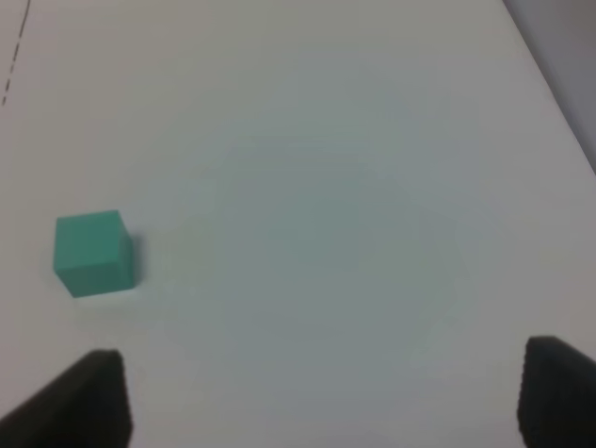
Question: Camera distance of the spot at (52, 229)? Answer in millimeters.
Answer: Approximately 436 mm.

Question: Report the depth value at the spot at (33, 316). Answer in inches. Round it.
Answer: I'd estimate 15 in.

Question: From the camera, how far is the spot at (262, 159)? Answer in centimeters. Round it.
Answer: About 48 cm.

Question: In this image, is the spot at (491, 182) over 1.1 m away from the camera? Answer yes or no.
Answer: no

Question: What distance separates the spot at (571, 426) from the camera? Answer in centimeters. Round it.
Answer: Looks like 10 cm.

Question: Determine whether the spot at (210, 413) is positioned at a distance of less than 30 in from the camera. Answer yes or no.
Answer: yes

